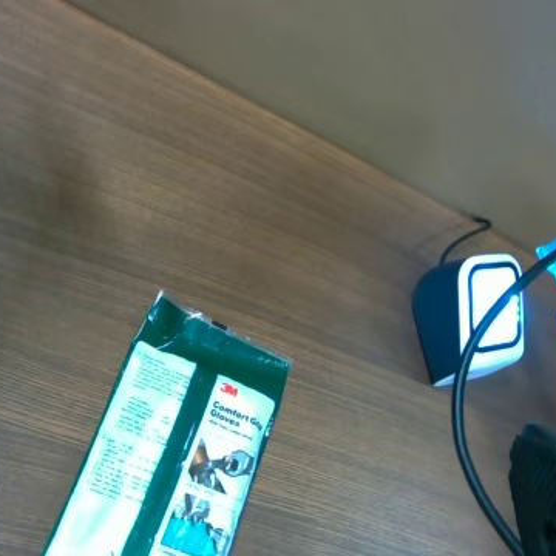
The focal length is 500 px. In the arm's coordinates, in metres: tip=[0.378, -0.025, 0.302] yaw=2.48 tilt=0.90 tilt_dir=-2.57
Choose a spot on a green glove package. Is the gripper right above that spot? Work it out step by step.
Green glove package: pixel (181, 454)
Spot straight below the gripper: (85, 469)
Error right in the picture ≈ 0.071 m
Error up in the picture ≈ 0.012 m
Picture right, in the arm's axes = (cos(yaw), sin(yaw)) = (cos(2.48), sin(2.48)) = (-0.789, 0.614)
Picture up, in the arm's axes = (-sin(yaw), cos(yaw)) = (-0.614, -0.789)
Move = error right × picture right + error up × picture up = 0.071 × (-0.789, 0.614) + 0.012 × (-0.614, -0.789) = (-0.063, 0.034) m
Target = tip + move = (0.378, -0.025) + (-0.063, 0.034) = (0.315, 0.009) m
Length of the move = √((-0.063)² + 0.034²) = 0.072 m
Lined up (within 0.02 m)? 0.072 ≥ 0.02, so no
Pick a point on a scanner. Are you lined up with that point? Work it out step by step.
Scanner: pixel (437, 317)
Spot straight below the gripper: (85, 469)
Error right in the picture ≈ 0.315 m
Error up in the picture ≈ 0.145 m
Picture right, in the arm's axes = (cos(yaw), sin(yaw)) = (cos(2.48), sin(2.48)) = (-0.789, 0.614)
Picture up, in the arm's axes = (-sin(yaw), cos(yaw)) = (-0.614, -0.789)
Move = error right × picture right + error up × picture up = 0.315 × (-0.789, 0.614) + 0.145 × (-0.614, -0.789) = (-0.338, 0.079) m
Target = tip + move = (0.378, -0.025) + (-0.338, 0.079) = (0.040, 0.054) m
Length of the move = √((-0.338)² + 0.079²) = 0.347 m
Lined up (within 0.02 m)? 0.347 ≥ 0.02, so no
